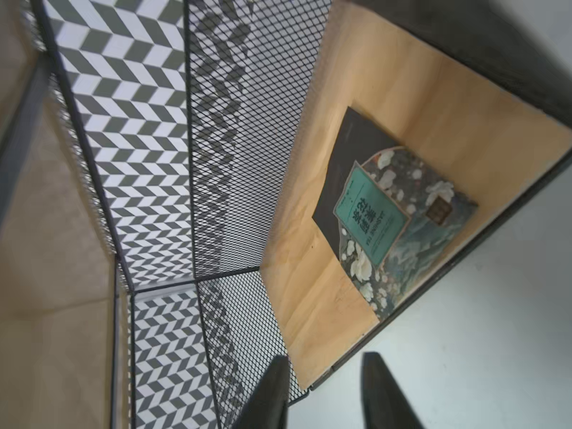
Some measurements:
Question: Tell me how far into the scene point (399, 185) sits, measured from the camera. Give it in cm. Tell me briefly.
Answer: Roughly 12.0cm.

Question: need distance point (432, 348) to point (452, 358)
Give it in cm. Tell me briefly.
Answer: Just about 1.0cm.

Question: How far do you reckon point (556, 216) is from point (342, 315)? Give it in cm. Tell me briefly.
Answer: It's about 12.6cm.

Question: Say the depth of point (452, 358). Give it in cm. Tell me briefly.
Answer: Approximately 11.2cm.

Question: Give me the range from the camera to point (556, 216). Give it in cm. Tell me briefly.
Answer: The depth is 7.5cm.

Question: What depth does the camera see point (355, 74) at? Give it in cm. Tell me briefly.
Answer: I'd estimate 14.7cm.

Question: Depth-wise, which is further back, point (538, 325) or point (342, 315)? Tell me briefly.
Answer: It would be point (342, 315).

